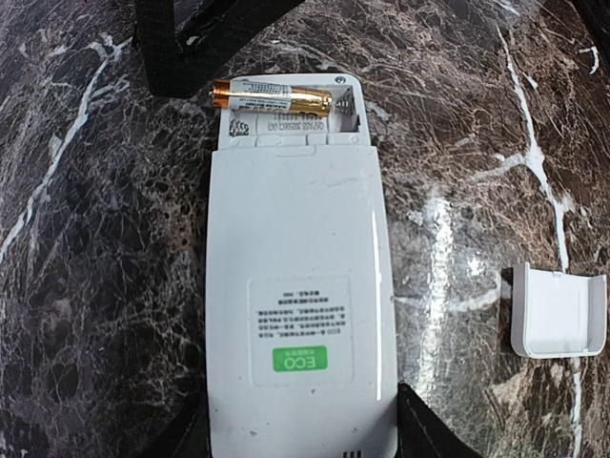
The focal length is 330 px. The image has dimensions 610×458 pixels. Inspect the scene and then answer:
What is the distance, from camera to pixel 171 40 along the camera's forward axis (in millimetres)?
75

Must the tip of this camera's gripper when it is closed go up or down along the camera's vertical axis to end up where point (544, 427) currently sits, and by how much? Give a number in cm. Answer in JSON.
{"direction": "down", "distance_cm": 3.0}

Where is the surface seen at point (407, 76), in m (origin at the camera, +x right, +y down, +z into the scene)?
(0.051, -0.071, 0.134)

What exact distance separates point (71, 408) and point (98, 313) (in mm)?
42

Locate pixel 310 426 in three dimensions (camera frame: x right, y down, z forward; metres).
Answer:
(0.004, 0.054, 0.079)

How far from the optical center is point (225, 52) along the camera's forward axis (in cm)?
8.4

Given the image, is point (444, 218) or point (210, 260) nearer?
point (210, 260)

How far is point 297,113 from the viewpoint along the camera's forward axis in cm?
11.4

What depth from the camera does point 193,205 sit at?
11.4cm

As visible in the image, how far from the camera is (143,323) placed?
0.10 m

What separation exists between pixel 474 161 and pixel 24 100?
23.2 centimetres

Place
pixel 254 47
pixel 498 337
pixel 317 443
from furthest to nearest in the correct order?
1. pixel 254 47
2. pixel 498 337
3. pixel 317 443

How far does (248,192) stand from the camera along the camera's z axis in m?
0.10

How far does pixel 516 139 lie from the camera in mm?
128

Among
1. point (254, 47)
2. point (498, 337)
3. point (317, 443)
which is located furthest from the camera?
point (254, 47)

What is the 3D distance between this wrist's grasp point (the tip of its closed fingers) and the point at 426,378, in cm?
4.4

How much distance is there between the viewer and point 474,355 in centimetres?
10.2

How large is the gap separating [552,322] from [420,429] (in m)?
0.08

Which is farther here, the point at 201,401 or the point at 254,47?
the point at 254,47

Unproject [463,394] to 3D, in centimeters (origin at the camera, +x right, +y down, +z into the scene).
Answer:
(6.1, 6.0, 9.8)

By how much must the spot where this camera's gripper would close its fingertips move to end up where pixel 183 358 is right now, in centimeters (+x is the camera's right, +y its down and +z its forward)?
(-4.1, -1.1, 0.7)

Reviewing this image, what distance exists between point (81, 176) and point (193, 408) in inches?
4.06

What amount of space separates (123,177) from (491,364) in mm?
160

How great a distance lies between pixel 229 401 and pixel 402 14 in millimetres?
195

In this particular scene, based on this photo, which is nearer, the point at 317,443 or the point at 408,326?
the point at 317,443

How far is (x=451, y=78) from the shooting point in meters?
0.14

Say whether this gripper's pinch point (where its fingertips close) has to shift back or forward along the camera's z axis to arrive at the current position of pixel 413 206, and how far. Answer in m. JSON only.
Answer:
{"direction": "forward", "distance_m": 0.024}
